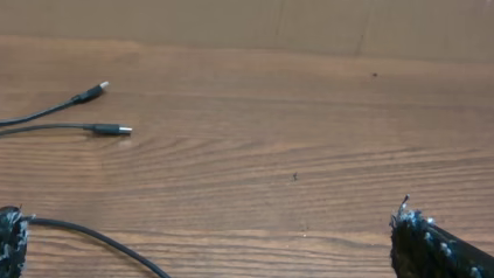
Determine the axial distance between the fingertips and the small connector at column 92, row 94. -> 33.7 centimeters.
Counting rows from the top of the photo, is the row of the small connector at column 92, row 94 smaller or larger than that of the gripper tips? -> Smaller.
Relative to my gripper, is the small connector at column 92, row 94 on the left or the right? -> Left.
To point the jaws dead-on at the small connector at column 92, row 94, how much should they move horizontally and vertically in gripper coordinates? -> 14.6 centimeters left, 12.4 centimeters down.
